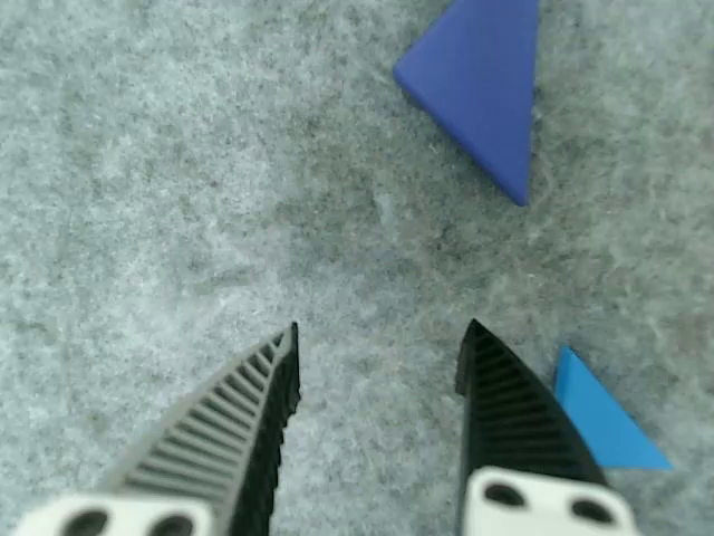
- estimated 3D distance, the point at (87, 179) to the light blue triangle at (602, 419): 15.6 cm
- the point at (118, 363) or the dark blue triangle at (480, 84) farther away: the point at (118, 363)
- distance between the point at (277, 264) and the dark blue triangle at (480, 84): 7.0 cm
